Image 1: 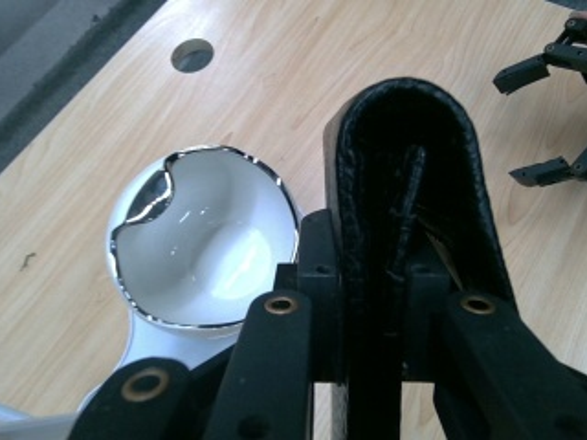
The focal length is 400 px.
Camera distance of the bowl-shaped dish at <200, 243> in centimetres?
34.5

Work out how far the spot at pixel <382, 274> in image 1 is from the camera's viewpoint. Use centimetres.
8.3

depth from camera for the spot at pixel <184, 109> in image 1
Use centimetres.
42.8

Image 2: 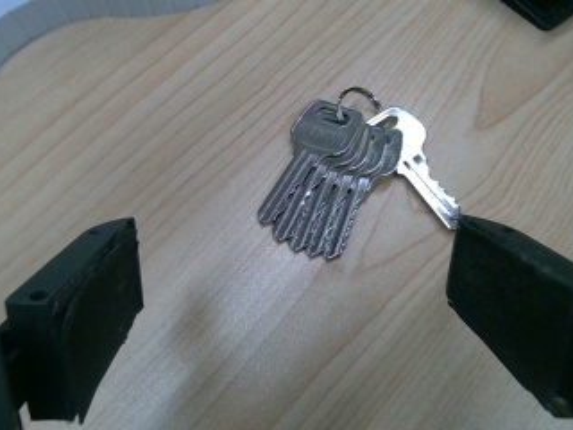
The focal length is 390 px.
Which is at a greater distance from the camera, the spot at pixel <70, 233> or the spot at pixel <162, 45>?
spot at pixel <162, 45>

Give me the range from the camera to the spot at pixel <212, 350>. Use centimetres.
11.9

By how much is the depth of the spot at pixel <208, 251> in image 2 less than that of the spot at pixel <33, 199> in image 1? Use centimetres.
27.9

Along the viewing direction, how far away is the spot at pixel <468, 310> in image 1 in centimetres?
6.9

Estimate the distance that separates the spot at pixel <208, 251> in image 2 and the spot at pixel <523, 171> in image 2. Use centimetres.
11.3

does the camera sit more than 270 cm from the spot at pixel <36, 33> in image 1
Nope

